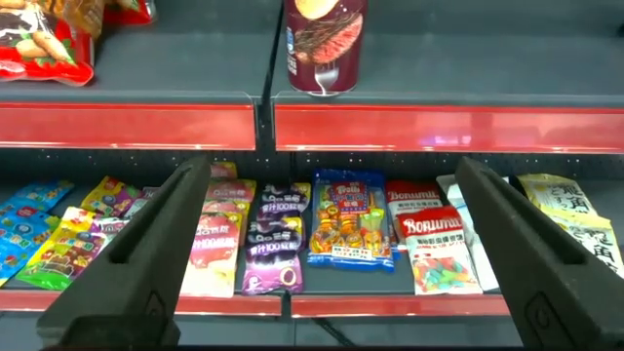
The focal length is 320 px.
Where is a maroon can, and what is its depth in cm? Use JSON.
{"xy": [324, 20], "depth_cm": 23.0}
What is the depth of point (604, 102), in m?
0.270
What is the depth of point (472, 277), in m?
0.583
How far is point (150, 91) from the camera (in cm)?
27.7
